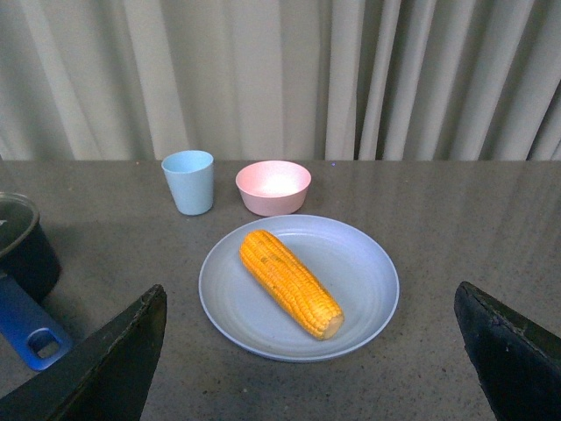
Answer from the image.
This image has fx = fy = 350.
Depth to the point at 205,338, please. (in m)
0.361 meters

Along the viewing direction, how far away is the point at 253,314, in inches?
15.0 inches

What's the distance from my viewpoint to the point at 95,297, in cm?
40.9 centimeters

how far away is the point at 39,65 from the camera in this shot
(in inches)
24.9 inches

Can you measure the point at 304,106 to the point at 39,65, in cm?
49.2 centimeters

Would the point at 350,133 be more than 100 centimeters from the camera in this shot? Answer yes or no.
no

